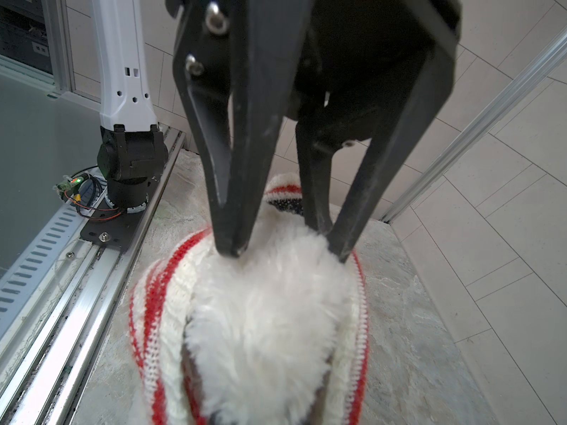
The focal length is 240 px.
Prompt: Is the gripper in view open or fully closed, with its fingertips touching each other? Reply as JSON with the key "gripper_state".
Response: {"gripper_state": "open"}

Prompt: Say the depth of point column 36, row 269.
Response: 277 mm

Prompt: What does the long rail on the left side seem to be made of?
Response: Metal, probably aluminium

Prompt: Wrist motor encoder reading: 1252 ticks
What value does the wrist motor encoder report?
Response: 1252 ticks

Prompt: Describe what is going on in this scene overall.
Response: A black two-fingered gripper is positioned over a fluffy white item surrounded by red and white knitted fabric. The item rests on a grey, marbled surface with pale tiled walls or panels around it. On the left, a white and black robotic arm part stands beside a metal rail with some exposed wires.

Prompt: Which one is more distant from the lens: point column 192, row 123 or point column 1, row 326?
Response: point column 1, row 326

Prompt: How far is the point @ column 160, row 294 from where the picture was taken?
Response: 78 mm

